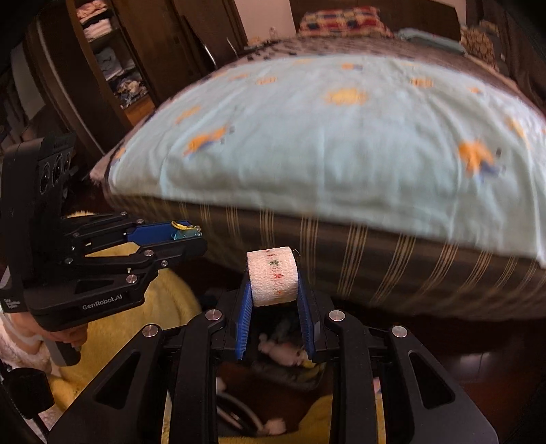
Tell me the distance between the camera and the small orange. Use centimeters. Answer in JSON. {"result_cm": null}
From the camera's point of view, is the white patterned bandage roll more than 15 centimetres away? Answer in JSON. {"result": false}
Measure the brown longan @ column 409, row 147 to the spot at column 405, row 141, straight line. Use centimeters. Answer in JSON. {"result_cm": null}
